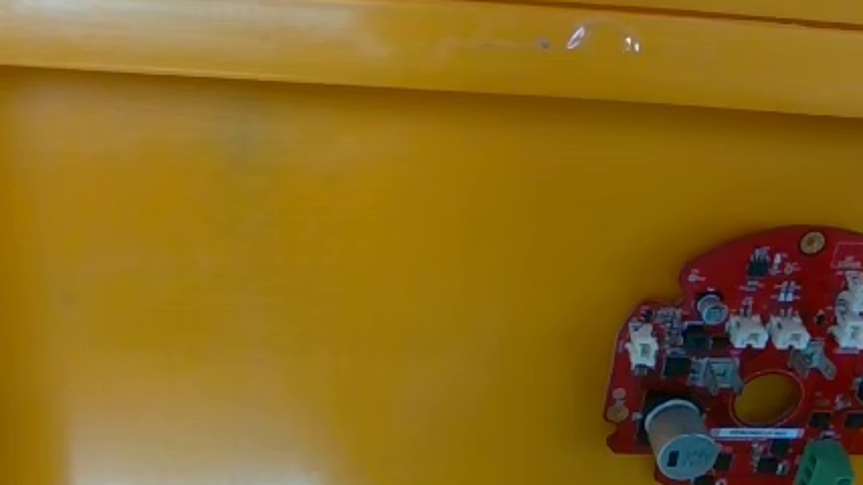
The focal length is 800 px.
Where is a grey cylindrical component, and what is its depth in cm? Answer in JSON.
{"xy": [678, 439], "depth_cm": 20.5}
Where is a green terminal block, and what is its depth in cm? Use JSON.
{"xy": [827, 475], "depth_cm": 22.1}
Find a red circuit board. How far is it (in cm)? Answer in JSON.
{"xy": [807, 273], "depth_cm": 20.5}
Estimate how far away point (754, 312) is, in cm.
20.8
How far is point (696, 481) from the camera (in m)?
0.231
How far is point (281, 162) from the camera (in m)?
0.200
